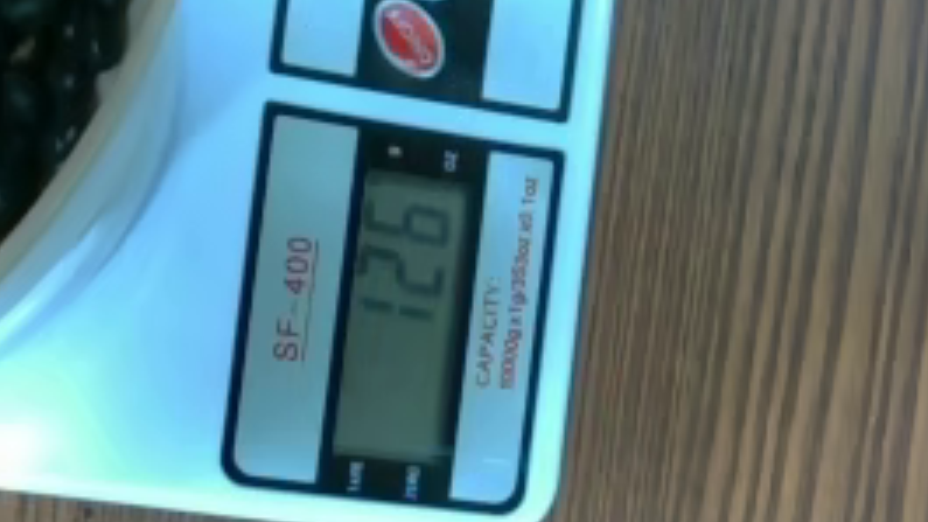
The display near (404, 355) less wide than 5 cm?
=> Yes
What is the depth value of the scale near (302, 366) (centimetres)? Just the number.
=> 20.2
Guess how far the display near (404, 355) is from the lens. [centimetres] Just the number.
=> 20.5
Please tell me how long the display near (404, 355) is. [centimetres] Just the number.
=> 5.2
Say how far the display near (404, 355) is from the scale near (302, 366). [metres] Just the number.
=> 0.018
